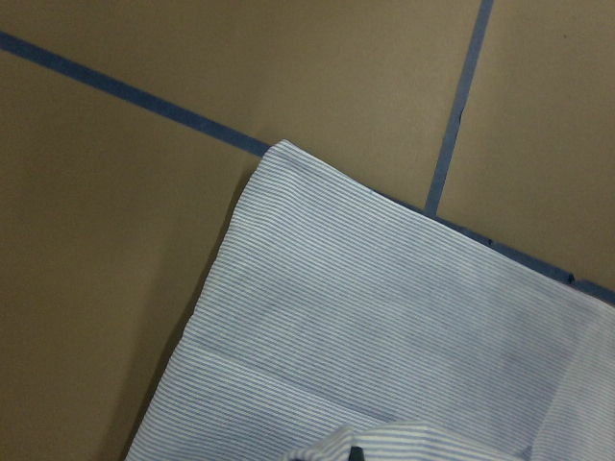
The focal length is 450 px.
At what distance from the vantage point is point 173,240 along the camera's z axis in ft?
0.90

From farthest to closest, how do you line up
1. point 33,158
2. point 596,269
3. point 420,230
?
point 596,269 → point 420,230 → point 33,158

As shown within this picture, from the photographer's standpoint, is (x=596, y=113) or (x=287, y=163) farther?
(x=596, y=113)

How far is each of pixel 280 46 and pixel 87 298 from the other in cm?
20.3

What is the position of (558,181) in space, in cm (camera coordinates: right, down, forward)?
(19.4, -4.0, 34.6)

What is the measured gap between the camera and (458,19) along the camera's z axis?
34.0cm

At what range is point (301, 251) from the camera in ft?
0.93

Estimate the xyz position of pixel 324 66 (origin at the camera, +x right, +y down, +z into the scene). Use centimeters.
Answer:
(1.1, -11.6, 31.1)

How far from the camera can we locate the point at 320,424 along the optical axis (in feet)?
0.89

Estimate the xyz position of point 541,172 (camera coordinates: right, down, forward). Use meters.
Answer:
(0.179, -0.047, 0.343)

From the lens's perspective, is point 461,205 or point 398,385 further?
point 461,205

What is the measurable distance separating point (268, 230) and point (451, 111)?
0.17 meters

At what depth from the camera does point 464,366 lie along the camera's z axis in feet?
0.99

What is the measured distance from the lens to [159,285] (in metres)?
0.27

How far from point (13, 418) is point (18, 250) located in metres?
0.09

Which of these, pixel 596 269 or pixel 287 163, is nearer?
pixel 287 163

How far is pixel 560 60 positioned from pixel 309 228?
0.26m

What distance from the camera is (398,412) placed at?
285mm

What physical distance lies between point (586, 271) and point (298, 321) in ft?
0.76

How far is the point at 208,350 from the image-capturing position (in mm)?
265

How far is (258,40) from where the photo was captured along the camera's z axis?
301 millimetres

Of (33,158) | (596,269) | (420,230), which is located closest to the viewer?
(33,158)

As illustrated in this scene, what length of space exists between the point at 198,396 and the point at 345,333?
0.314 feet
